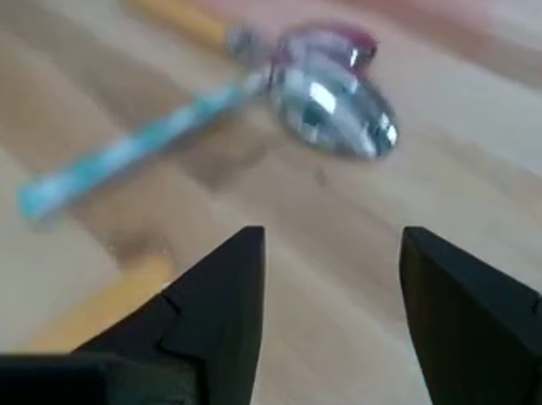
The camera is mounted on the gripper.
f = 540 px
Question: If the gripper must avoid moving toward the light blue spoon at <135, 145>, should it shift left or right in the camera image?
Answer: right

Question: If this photo were mirrored horizontally, on which side of the gripper would the light blue spoon at <135, 145> appear, right or left?
Answer: right

Question: If the image were flipped top to bottom before planning, on which side, right or left, would the orange handle at <100, 307> appear?
Answer: left

